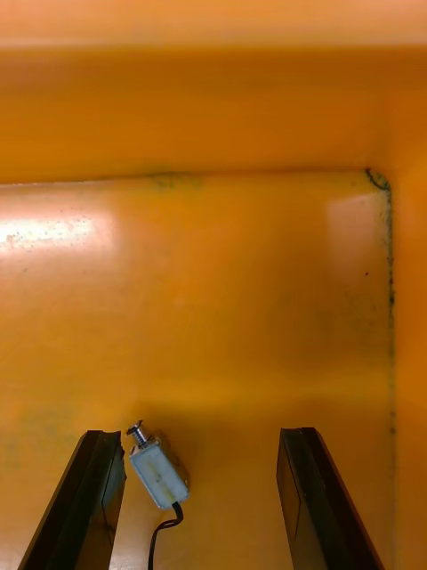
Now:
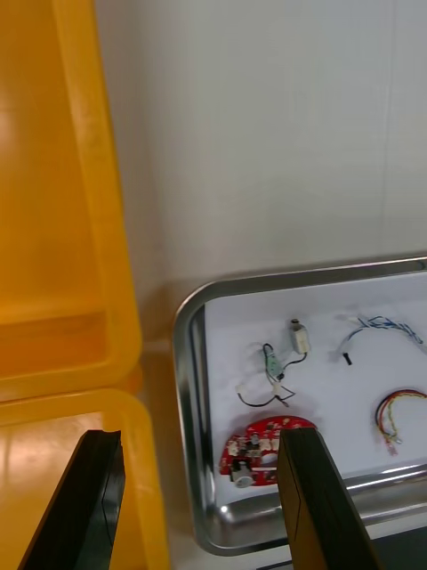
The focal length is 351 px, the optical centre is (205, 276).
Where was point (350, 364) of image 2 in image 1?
out of view
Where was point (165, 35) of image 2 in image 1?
out of view
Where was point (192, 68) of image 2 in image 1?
out of view
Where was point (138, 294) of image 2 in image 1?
out of view
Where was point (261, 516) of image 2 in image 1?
out of view
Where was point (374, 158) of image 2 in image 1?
out of view
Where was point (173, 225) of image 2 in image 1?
out of view
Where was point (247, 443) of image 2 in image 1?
out of view
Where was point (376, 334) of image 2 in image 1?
out of view
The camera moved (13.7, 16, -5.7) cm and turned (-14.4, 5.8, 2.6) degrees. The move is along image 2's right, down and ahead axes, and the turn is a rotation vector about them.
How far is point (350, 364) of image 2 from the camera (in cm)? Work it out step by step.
Match in image 1: out of view, so can't triangulate
Depth ≈ 29.9 cm
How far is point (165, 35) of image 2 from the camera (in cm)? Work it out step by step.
Match in image 1: out of view, so can't triangulate
Depth ≈ 21.0 cm
